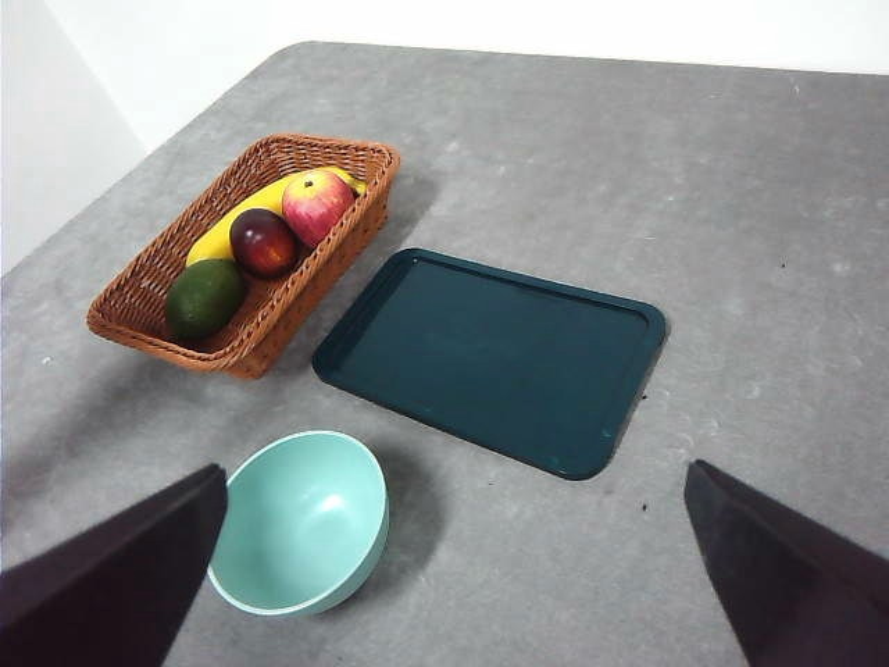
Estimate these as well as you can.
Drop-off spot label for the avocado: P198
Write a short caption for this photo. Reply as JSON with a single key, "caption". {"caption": "A basket of fruit, a dark tray and a mint-green bowl on a grey surface"}
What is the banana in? The brown wicker basket
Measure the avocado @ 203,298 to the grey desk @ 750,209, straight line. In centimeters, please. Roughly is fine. approx. 49 cm
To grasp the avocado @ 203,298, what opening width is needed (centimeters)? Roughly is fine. approx. 6 cm
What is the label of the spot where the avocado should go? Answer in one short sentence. The avocado should go to the spot labelled P198.
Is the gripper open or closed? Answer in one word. Open
